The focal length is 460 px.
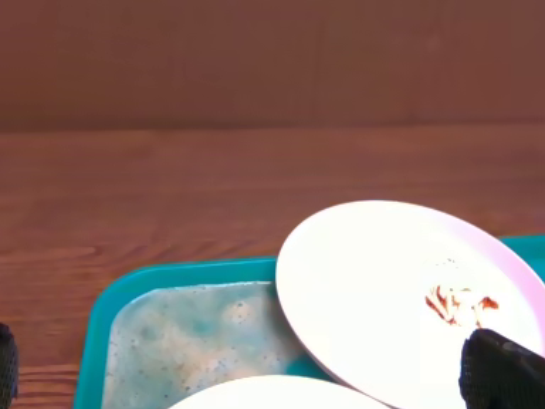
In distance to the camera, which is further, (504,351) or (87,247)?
(87,247)

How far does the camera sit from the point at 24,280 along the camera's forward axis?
35.1 centimetres

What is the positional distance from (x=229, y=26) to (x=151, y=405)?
1.439 feet

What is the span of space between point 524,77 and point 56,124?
64.0cm

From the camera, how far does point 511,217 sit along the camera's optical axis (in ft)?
1.53

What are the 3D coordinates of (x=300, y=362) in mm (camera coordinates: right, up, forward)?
(17, -99, 296)

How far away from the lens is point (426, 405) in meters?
0.26

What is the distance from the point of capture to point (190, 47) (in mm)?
558

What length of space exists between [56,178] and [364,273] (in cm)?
33.9

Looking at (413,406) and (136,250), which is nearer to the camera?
(413,406)

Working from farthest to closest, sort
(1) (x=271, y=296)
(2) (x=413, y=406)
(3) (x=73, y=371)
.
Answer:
(1) (x=271, y=296) > (3) (x=73, y=371) > (2) (x=413, y=406)

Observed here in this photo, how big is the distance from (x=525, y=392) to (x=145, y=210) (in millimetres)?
398

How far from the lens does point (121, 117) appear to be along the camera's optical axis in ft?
1.97

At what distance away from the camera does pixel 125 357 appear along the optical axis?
0.29m

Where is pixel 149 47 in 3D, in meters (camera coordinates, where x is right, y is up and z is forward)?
(-0.152, 0.194, 0.552)

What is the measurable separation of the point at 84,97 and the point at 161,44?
125 millimetres

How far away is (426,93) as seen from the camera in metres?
0.64

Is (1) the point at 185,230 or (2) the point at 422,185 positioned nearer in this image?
(1) the point at 185,230

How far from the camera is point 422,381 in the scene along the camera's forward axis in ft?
0.94

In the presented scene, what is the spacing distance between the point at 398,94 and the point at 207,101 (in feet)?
0.84

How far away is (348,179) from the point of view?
51.3 cm

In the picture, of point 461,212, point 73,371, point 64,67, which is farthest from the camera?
point 64,67

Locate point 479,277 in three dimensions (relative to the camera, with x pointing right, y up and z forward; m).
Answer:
(0.151, -0.053, 0.352)
